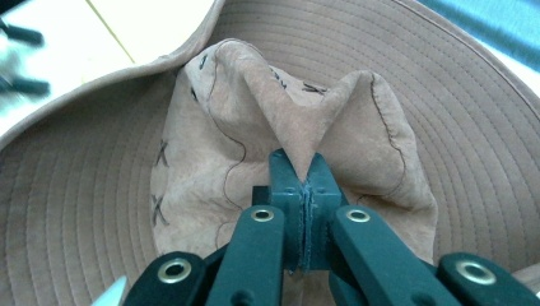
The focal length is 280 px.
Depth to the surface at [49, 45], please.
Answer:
0.420 m.
